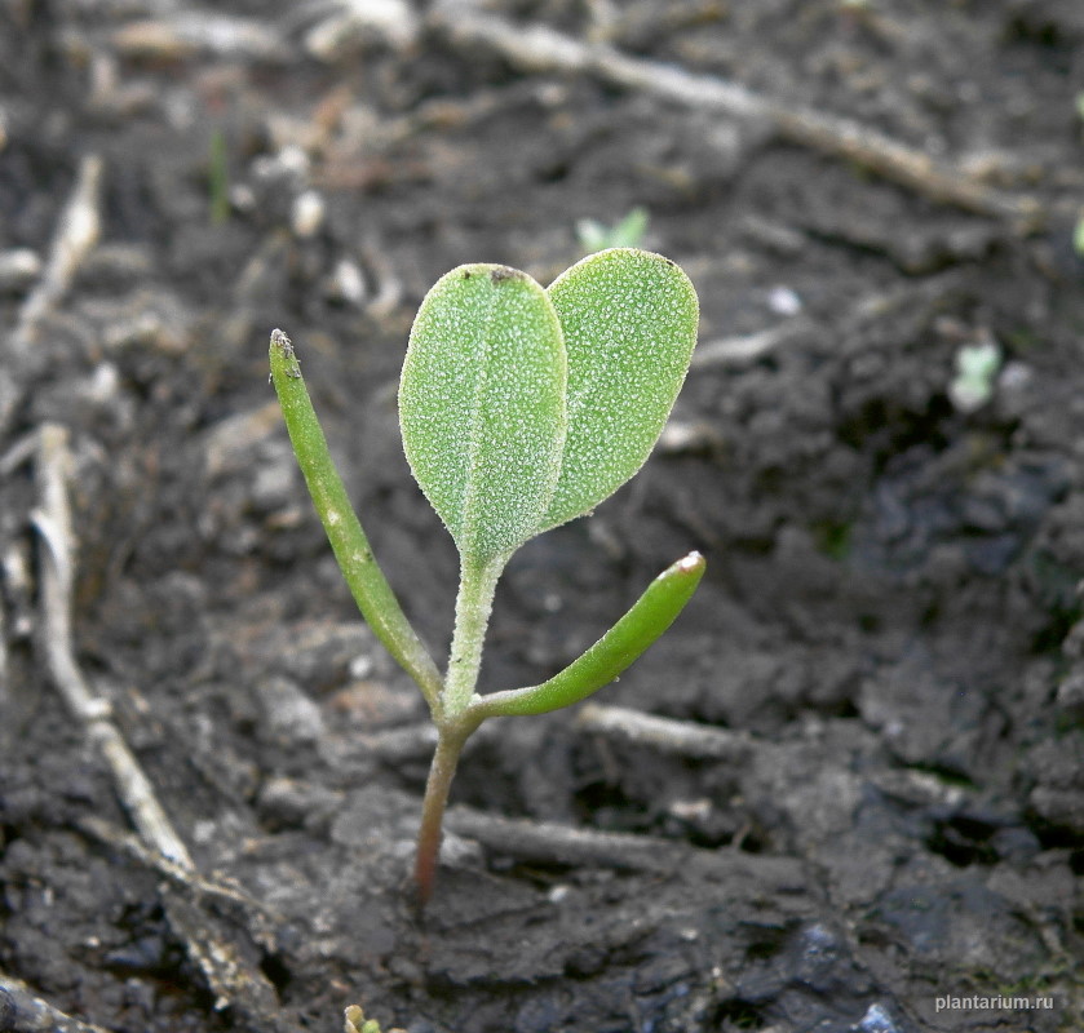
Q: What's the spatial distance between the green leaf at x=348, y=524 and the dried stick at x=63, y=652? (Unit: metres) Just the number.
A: 0.018
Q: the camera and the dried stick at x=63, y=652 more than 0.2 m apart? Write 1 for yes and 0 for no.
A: 0
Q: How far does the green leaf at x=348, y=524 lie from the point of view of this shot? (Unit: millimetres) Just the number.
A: 51
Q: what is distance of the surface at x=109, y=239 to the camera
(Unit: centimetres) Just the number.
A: 8.2
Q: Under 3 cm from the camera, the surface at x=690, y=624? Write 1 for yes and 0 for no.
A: 0
